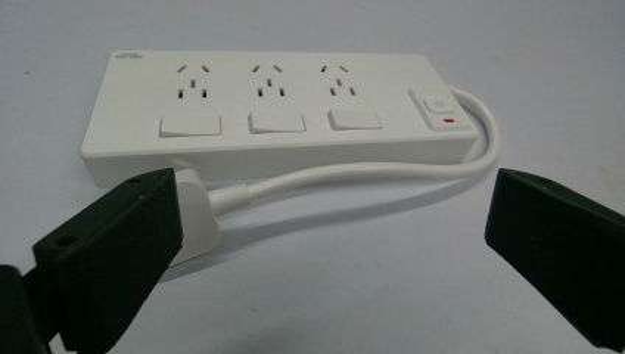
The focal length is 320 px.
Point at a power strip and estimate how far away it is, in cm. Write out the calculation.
Position in the image: (235, 115)
Opposite edges: (90, 120), (453, 98)
Size in the image = √((453 - 90)² + (120 - 98)²) = 364 px
Real size ≈ 20.9 cm
Distance from the camera = focal length · real size / size in the image = 320 · 20.9 / 364 = 18.4 cm
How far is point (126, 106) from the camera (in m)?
0.167
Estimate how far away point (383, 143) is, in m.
0.179
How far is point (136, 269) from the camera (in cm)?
7.1
